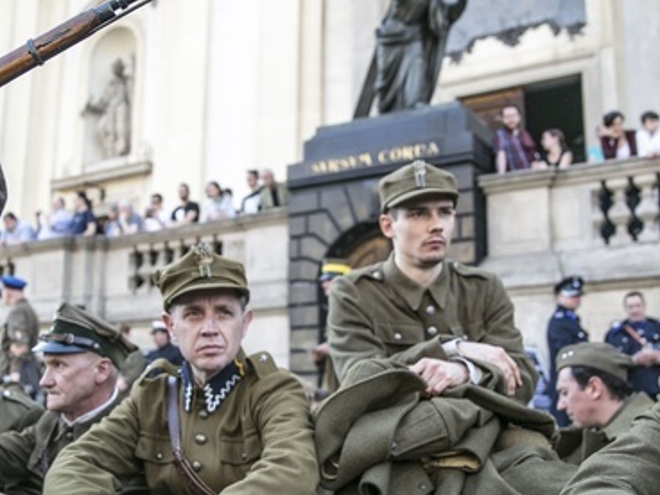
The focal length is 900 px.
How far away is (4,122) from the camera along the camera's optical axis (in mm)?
20027

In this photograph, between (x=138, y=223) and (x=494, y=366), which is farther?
(x=138, y=223)

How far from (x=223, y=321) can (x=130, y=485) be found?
70 centimetres

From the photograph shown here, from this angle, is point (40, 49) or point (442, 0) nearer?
point (40, 49)

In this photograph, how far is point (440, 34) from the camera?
10541mm

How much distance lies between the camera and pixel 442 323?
3.69 meters

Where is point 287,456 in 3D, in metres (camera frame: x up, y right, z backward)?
(-0.65, -0.13, -2.78)

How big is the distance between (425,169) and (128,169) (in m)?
15.4

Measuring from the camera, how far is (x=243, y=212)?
12.4 metres

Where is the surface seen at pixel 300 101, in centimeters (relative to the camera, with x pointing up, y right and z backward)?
(263, -54, -1635)

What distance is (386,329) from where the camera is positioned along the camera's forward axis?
3.67 meters

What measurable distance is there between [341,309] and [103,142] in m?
16.8

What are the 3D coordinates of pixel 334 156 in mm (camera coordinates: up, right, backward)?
(1071, 48, -10769)

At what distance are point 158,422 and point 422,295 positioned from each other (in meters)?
1.19

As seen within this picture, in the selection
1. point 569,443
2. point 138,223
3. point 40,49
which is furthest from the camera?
point 138,223

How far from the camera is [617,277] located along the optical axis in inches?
352

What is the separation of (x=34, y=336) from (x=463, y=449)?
7.60m

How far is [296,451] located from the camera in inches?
111

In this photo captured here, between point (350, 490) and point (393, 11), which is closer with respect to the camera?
point (350, 490)

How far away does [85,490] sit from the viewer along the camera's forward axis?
2805mm

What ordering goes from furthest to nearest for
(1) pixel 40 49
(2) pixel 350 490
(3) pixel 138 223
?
(3) pixel 138 223, (2) pixel 350 490, (1) pixel 40 49

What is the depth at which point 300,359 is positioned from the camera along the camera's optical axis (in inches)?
434

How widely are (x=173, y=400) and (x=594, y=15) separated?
12815 mm
